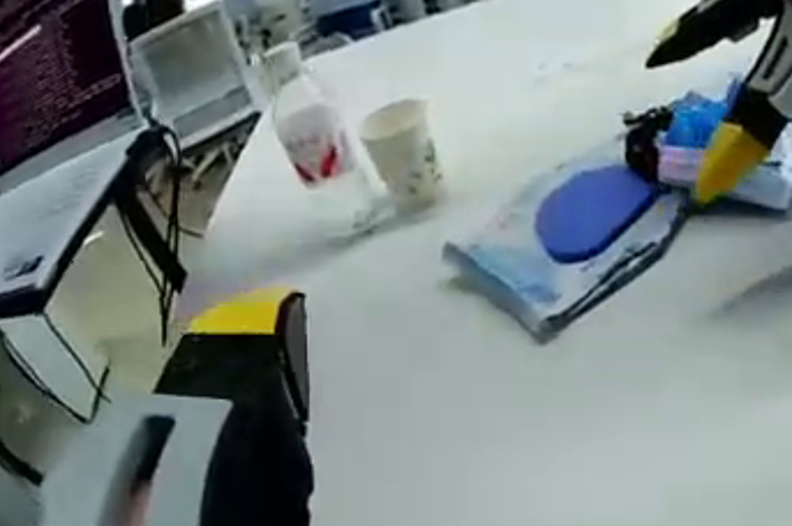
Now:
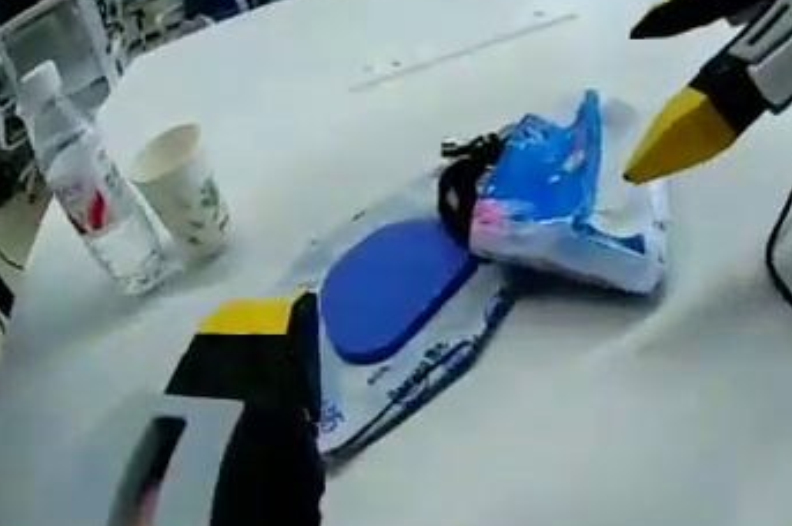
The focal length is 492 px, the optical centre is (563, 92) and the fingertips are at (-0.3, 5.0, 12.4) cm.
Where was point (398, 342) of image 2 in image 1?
[603, 245]
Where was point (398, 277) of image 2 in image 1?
[600, 203]
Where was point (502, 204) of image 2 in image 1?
[680, 147]
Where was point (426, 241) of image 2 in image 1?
[620, 178]
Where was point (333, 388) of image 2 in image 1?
[549, 280]
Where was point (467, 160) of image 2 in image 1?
[641, 127]
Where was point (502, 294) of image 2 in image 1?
[680, 210]
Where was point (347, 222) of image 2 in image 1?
[550, 171]
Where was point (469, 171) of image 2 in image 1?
[645, 135]
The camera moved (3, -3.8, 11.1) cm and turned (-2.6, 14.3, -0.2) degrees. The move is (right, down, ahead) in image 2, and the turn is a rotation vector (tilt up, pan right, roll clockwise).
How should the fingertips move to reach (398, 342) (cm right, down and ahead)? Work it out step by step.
In image 1: (603, 245)
Lens distortion: too large to triangulate
Depth ≈ 21.7 cm
Right of the camera ≈ -8.4 cm
Down from the camera ≈ 12.8 cm
Offset = (right, down, depth) − fingertips = (-8.4, 12.8, 21.7) − (-0.3, 5.0, 12.4) = (-8.1, 7.8, 9.3) cm
Between the fingers? no
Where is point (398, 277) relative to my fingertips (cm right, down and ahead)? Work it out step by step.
In image 1: (600, 203)
Lens distortion: too large to triangulate
Depth ≈ 25.3 cm
Right of the camera ≈ -9.4 cm
Down from the camera ≈ 10.5 cm
Offset = (right, down, depth) − fingertips = (-9.4, 10.5, 25.3) − (-0.3, 5.0, 12.4) = (-9.1, 5.5, 12.9) cm
Between the fingers? no
